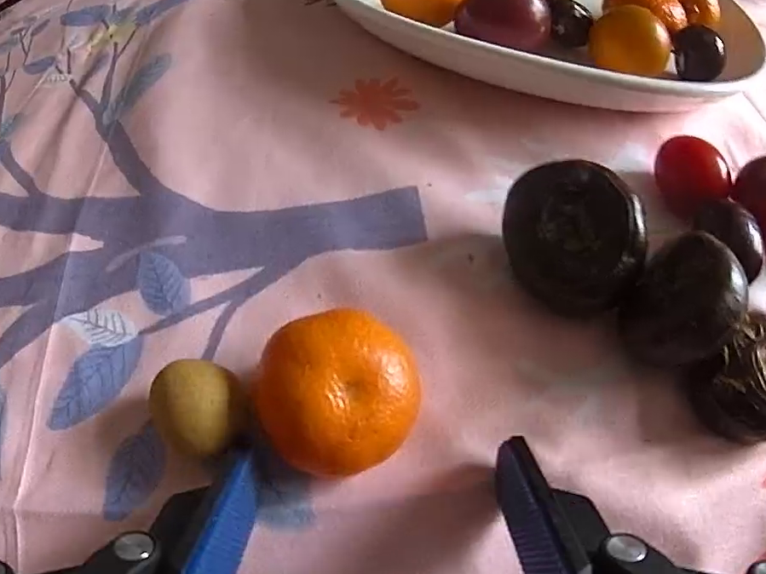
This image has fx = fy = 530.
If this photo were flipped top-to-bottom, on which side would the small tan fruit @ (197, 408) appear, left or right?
left
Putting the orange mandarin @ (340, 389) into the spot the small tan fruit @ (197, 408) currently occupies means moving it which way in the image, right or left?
left
